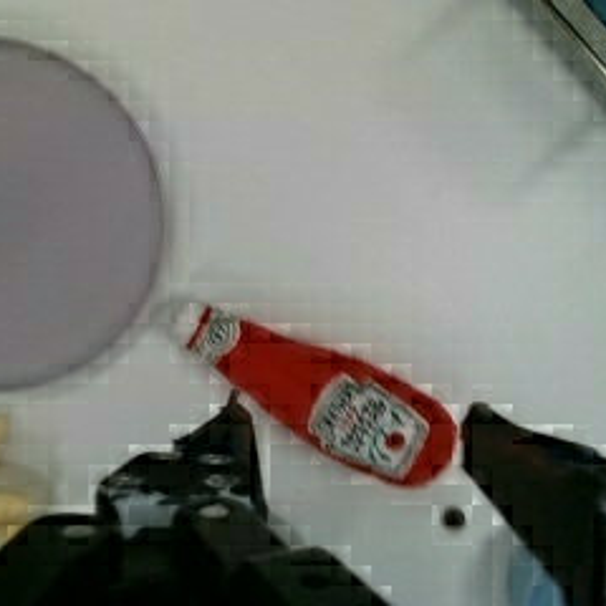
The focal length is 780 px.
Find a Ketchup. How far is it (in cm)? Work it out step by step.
Position in the image: (362, 415)
Edge pixels: (171, 321), (447, 459)
Span in pixels = √((447 - 171)² + (459 - 321)²) = 309 px
Physical span ≈ 20.9 cm
Depth = focal length × physical span / span in pixels = 780 × 20.9 / 309 = 52.8 cm
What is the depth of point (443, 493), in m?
0.554
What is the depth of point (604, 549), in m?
0.122
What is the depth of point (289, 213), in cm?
56.0
